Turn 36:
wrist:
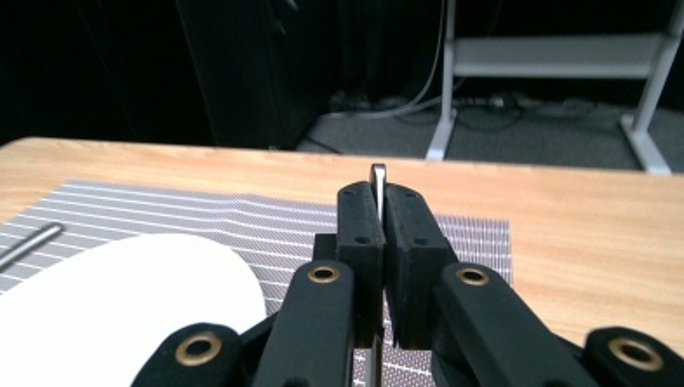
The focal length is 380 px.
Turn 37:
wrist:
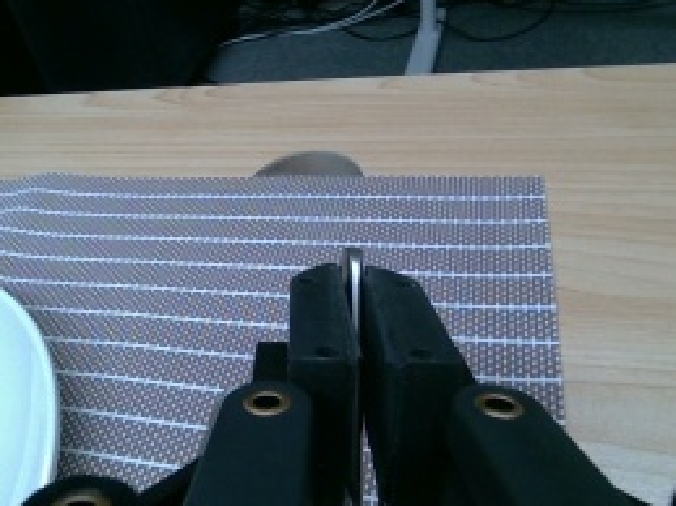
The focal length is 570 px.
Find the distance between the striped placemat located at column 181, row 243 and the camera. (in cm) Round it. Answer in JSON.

{"value_cm": 22}

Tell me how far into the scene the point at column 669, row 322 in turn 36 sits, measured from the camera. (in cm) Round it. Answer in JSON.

{"value_cm": 20}

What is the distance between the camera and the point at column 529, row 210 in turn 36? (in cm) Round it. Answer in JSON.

{"value_cm": 28}

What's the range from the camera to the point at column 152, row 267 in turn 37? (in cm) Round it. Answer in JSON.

{"value_cm": 21}

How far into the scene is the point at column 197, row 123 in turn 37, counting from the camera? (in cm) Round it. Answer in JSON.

{"value_cm": 28}

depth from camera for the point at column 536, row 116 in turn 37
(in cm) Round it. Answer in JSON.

{"value_cm": 24}

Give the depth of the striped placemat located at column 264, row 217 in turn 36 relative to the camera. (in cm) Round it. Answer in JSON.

{"value_cm": 32}

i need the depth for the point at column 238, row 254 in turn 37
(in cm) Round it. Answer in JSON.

{"value_cm": 21}

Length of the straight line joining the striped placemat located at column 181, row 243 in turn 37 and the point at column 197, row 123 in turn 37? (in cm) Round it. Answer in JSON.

{"value_cm": 9}

